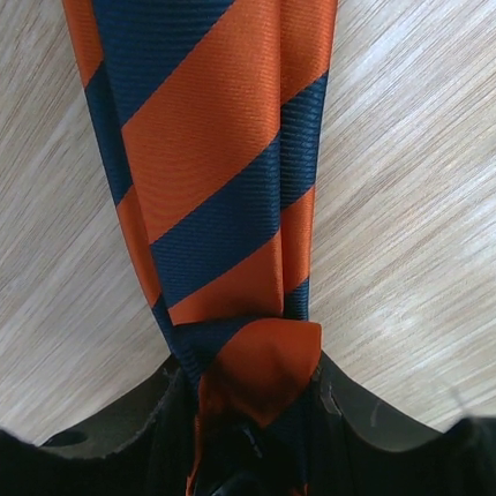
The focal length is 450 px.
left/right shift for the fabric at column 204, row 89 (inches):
left: 0.3
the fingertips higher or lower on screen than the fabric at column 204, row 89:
lower
